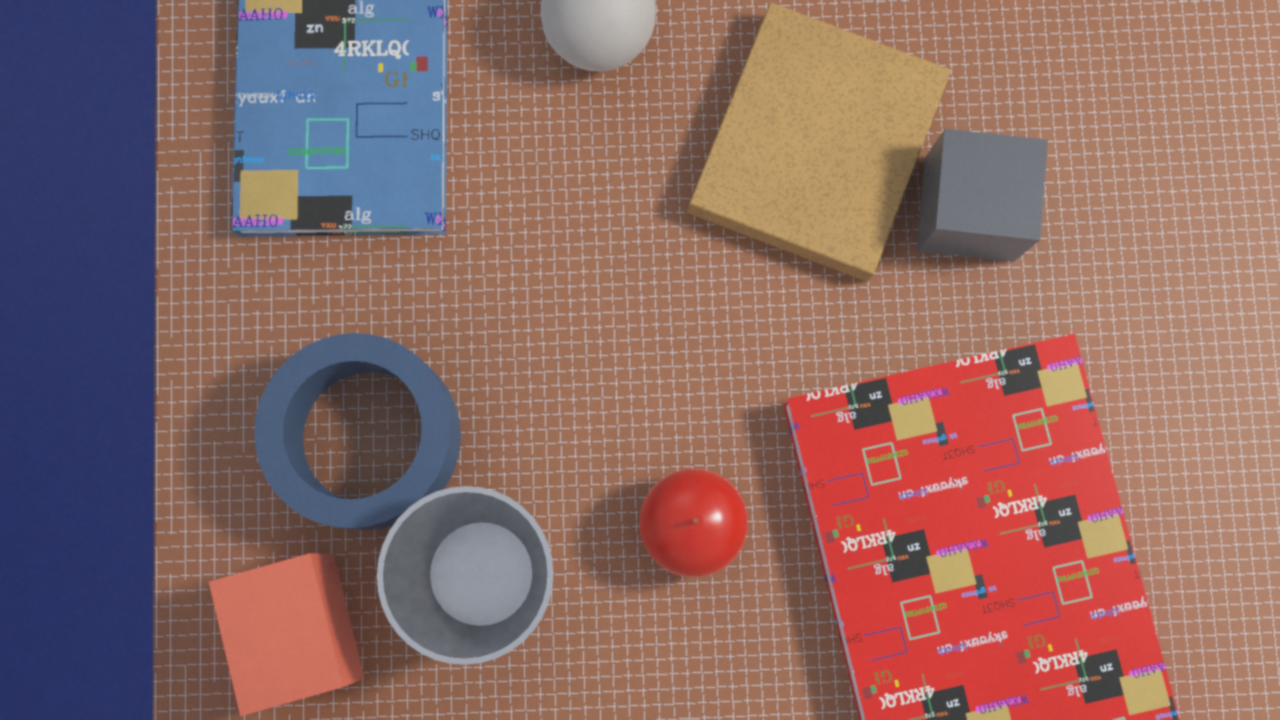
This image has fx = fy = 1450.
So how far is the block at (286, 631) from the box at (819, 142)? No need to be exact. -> The block at (286, 631) and the box at (819, 142) are 40 cm apart.
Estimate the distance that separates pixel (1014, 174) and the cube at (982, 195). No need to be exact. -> A straight line from pixel (1014, 174) to the cube at (982, 195) would be 2 cm long.
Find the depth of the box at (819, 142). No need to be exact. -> The box at (819, 142) lies at roughly 84 cm from the camera.
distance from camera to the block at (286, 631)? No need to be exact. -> The distance from the camera to the block at (286, 631) is 77 cm.
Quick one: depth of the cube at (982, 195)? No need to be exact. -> The camera is separated from the cube at (982, 195) by 80 cm.
